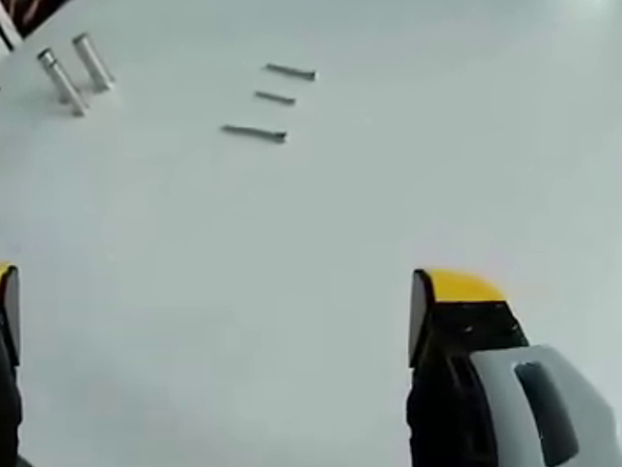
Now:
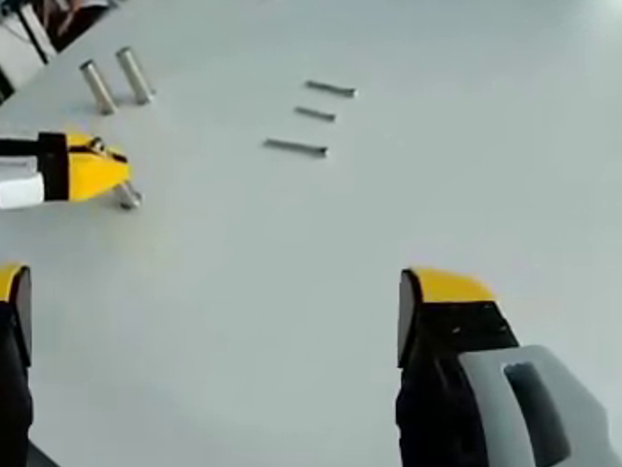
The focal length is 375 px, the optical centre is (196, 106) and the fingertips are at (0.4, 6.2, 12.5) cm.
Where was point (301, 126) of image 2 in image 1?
[260, 111]
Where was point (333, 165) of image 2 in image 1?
[292, 150]
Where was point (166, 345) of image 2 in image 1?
[139, 339]
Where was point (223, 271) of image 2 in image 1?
[188, 262]
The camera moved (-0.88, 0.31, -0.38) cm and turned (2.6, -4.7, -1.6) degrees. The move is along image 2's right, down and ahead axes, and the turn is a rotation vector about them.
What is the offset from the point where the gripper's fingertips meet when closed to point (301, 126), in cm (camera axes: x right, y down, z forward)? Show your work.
Match in image 1: (260, 111)
Lens distortion: small
With the camera's turn undone = (260, 111) rotated by (-2.6, 4.7, 1.6) degrees = (292, 131)
Disparity in x = 292 - 301 = -9 px, too small to triangulate
Depth ≈ 28.3 cm
Right of the camera ≈ 8.1 cm
Down from the camera ≈ 1.6 cm
Offset = (right, down, depth) - fingertips = (8.1, 1.6, 28.3) - (0.4, 6.2, 12.5) = (7.7, -4.6, 15.8) cm
Would the fingertips close on that exact spot? no
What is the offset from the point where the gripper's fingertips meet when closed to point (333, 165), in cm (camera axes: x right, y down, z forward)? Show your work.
Match in image 1: (292, 150)
Lens distortion: small
With the camera's turn undone = (292, 150) rotated by (-2.6, 4.7, 1.6) degrees = (325, 172)
Disparity in x = 325 - 333 = -8 px, too small to triangulate
Depth ≈ 23.8 cm
Right of the camera ≈ 9.2 cm
Down from the camera ≈ 4.0 cm
Offset = (right, down, depth) - fingertips = (9.2, 4.0, 23.8) - (0.4, 6.2, 12.5) = (8.8, -2.2, 11.3) cm
Would the fingertips close on that exact spot? no
